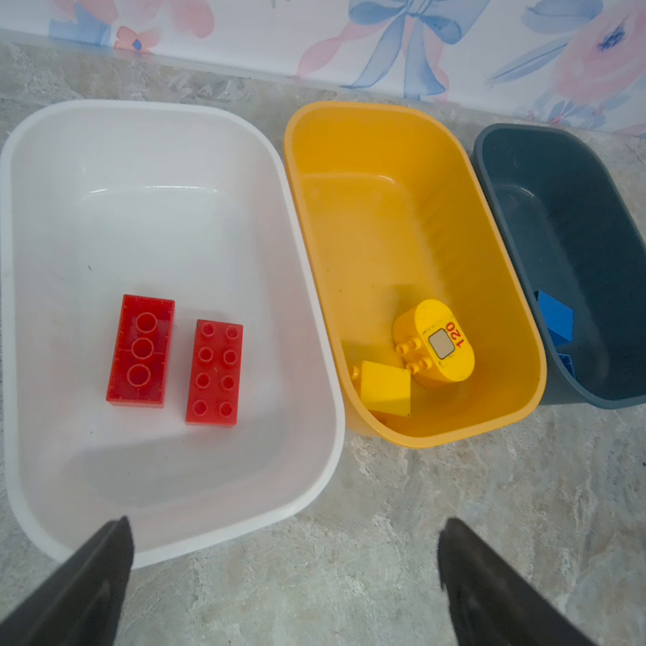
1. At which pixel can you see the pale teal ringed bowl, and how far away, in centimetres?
Not visible.
2. Find a yellow-orange tub. Give the pixel, then the depth in centimetres.
(363,146), 31.8 cm
3. How should I move, left or right, to get my gripper in line with the white tub at (140,146)?
left
